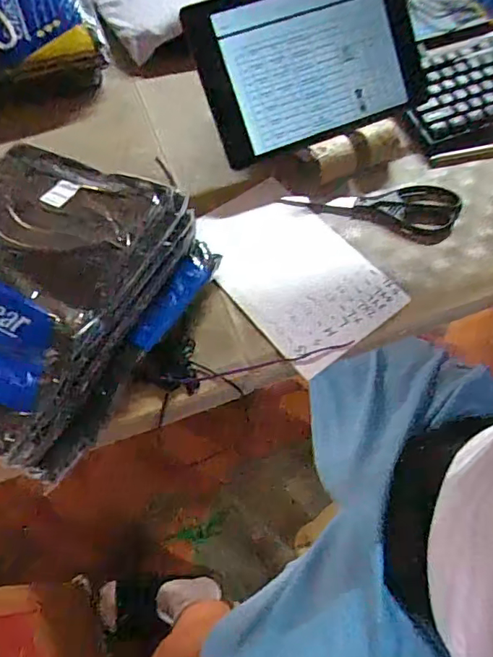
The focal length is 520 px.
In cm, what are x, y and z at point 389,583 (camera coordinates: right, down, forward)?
(15.9, 28.3, 58.0)

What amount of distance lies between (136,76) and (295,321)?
40.5 centimetres

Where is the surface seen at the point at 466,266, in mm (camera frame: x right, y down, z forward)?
(230, -65, 546)

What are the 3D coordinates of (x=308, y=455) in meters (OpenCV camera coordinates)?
(0.136, 0.279, 1.151)

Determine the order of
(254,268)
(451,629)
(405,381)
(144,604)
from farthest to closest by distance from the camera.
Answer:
(144,604) → (405,381) → (254,268) → (451,629)

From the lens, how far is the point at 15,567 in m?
1.011

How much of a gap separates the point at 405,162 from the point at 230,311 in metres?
0.276

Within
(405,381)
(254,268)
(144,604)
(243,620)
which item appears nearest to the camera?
(254,268)

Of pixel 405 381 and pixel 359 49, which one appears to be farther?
pixel 405 381

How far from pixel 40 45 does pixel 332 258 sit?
0.436m

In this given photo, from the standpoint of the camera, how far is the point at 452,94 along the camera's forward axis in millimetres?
627

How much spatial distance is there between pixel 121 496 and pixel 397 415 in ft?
2.186

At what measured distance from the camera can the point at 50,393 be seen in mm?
408

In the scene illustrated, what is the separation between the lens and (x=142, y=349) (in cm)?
47.2

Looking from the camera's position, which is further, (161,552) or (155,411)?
(161,552)

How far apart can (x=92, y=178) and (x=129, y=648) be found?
3.161 ft

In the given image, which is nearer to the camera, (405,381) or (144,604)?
(405,381)

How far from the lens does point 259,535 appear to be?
114.4 cm

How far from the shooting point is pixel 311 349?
0.496m

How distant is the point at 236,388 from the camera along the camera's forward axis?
19.49 inches

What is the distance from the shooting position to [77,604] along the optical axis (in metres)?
1.048

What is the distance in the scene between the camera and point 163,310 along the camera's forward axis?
1.600ft

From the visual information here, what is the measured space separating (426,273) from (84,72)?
18.99 inches
